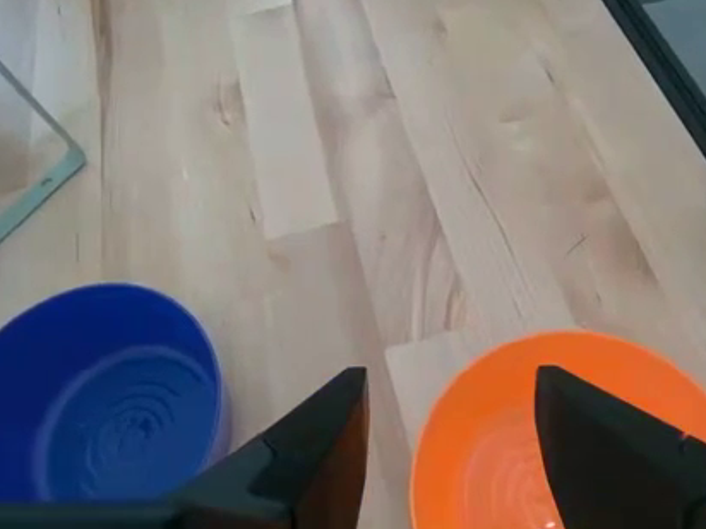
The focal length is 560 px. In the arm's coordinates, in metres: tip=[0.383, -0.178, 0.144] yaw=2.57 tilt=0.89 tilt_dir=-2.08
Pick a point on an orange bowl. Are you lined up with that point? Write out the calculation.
Orange bowl: pixel (487, 523)
Where the gripper would land if lowered straight down: (459, 513)
Offset right in the image ≈ 0.011 m
Offset up in the image ≈ -0.002 m
Image right, in the arm's axes = (cos(yaw), sin(yaw)) = (cos(2.57), sin(2.57)) = (-0.841, 0.541)
Image up, in the arm's axes = (-sin(yaw), cos(yaw)) = (-0.541, -0.841)
Move = offset right × image right + offset up × image up = 0.011 × (-0.841, 0.541) + (-0.002) × (-0.541, -0.841) = (-0.008, 0.008) m
Goal = tip + move = (0.383, -0.178) + (-0.008, 0.008) = (0.375, -0.170) m
Length of the move = √((-0.008)² + 0.008²) = 0.011 m
Lined up (within 0.02 m)? 0.011 < 0.02, so yes
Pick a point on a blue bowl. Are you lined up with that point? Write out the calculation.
Blue bowl: pixel (83, 416)
Where the gripper would land if lowered straight down: (459, 513)
Offset right in the image ≈ -0.176 m
Offset up in the image ≈ 0.048 m
Image right, in the arm's axes = (cos(yaw), sin(yaw)) = (cos(2.57), sin(2.57)) = (-0.841, 0.541)
Image up, in the arm's axes = (-sin(yaw), cos(yaw)) = (-0.541, -0.841)
Move = offset right × image right + offset up × image up = -0.176 × (-0.841, 0.541) + 0.048 × (-0.541, -0.841) = (0.122, -0.136) m
Goal = tip + move = (0.383, -0.178) + (0.122, -0.136) = (0.505, -0.314) m
Length of the move = √(0.122² + (-0.136)²) = 0.183 m
Lined up (within 0.02 m)? 0.183 ≥ 0.02, so no
